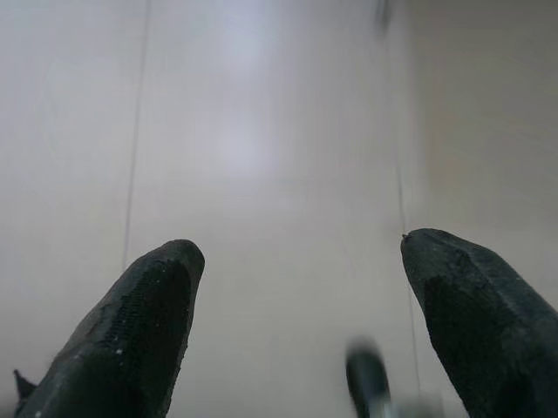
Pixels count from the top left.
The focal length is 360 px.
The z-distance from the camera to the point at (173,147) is 33in.
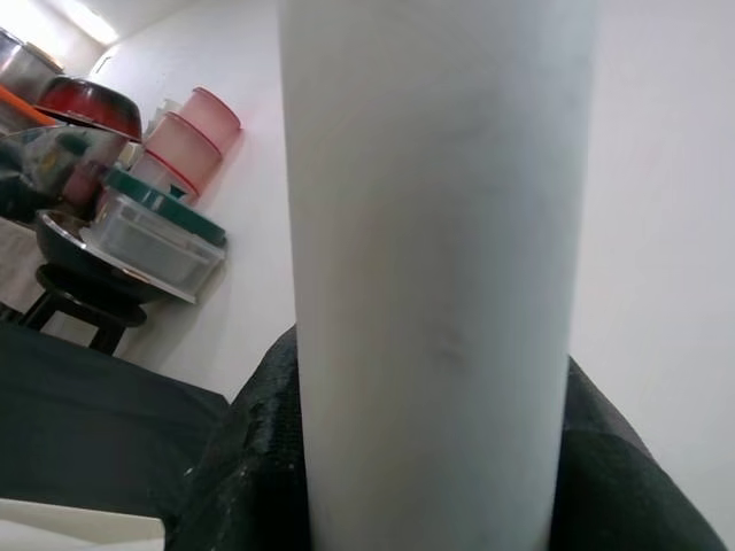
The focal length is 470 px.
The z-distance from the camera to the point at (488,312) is 2in.
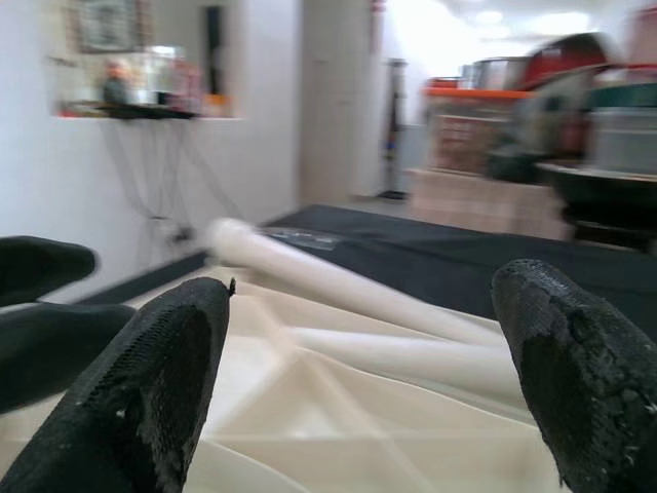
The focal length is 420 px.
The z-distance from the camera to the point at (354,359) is 11in.
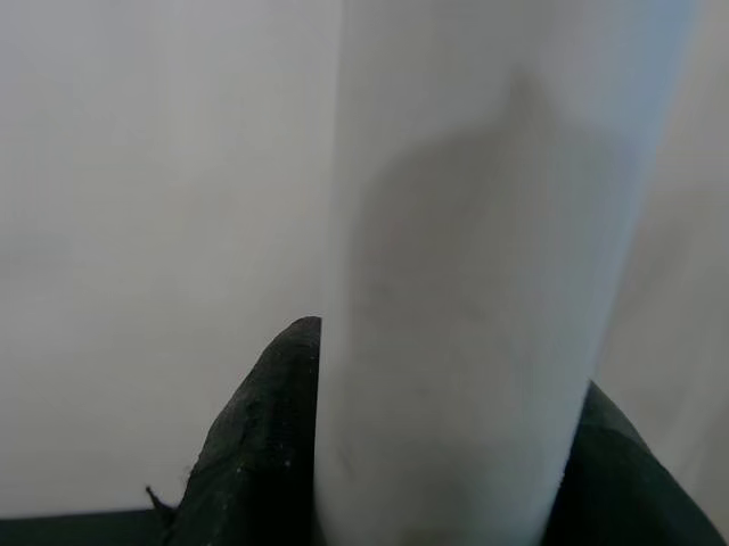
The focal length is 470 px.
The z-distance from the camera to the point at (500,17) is 2in.
